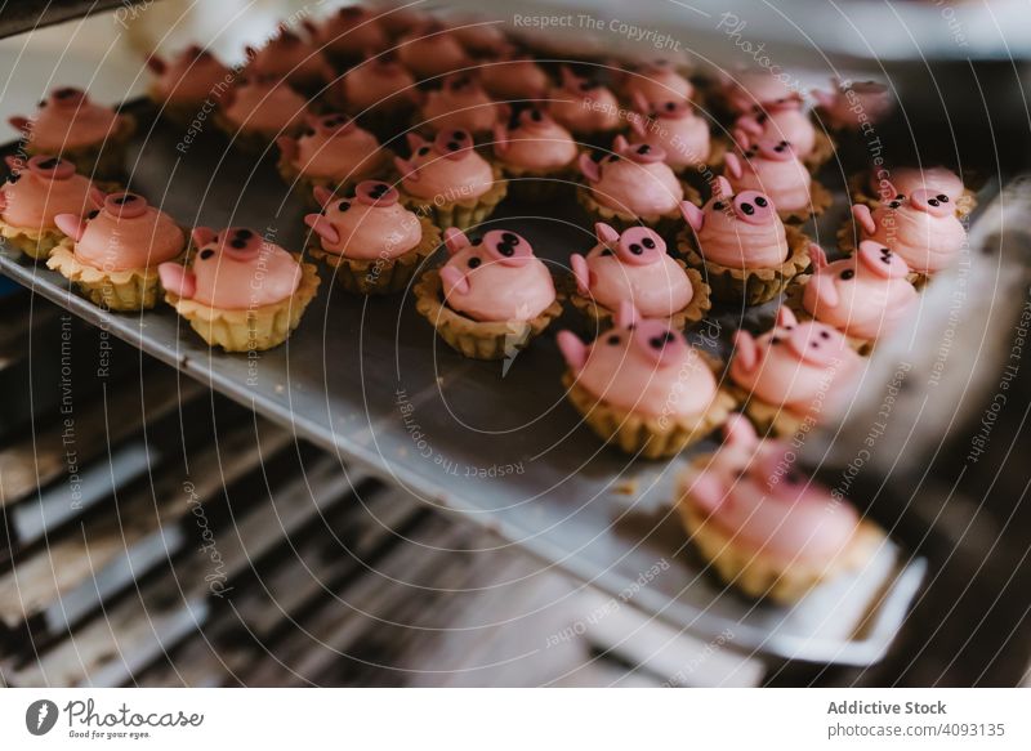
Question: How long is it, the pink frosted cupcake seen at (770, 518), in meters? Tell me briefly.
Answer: It's about 0.068m long.

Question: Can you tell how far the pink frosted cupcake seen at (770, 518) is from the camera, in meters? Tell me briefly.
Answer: Somewhere near 0.452m.

